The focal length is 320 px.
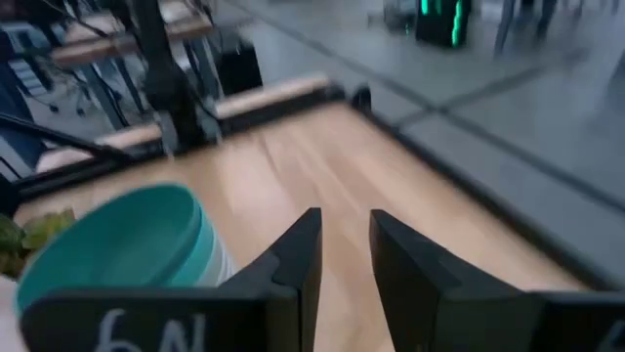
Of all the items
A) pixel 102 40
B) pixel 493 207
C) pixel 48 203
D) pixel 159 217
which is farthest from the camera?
pixel 102 40

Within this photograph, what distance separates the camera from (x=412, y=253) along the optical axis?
73 millimetres

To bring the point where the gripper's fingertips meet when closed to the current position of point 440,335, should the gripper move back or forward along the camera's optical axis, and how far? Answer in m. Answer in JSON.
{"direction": "back", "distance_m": 0.053}

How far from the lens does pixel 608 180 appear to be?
1.692 meters

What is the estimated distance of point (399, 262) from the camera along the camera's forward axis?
0.244 feet

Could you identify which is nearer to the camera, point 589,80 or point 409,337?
point 409,337

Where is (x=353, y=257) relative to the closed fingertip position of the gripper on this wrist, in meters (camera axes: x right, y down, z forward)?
(0.045, 0.092, 0.312)

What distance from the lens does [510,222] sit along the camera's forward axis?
430 millimetres

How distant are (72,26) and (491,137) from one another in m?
2.487

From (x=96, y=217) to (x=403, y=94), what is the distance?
2.664 m

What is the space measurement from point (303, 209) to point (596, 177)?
1.998 metres

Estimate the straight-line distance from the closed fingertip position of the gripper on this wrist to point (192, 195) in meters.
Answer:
0.199

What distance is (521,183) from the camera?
1737 millimetres

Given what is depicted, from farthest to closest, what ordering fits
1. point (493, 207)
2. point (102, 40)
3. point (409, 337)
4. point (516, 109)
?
point (516, 109)
point (102, 40)
point (493, 207)
point (409, 337)

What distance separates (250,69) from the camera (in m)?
2.049

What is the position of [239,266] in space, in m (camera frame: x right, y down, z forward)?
(-0.096, 0.123, 0.425)

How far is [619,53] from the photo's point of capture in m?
2.920

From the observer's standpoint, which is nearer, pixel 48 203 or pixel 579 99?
pixel 48 203

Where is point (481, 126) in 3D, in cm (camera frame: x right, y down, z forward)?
(119.4, -33.6, 219.7)

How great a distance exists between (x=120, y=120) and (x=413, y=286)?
5.775 feet

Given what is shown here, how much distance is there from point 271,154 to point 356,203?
0.214 metres

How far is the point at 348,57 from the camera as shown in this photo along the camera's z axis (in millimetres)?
3397

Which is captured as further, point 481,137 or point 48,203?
point 481,137

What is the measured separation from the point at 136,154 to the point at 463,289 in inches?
27.46

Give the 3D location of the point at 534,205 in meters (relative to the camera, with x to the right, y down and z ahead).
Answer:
(1.146, 0.159, 1.604)

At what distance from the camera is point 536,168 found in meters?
1.820

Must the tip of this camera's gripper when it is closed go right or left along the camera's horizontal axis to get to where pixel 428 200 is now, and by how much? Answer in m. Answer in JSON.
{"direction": "right", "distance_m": 0.172}
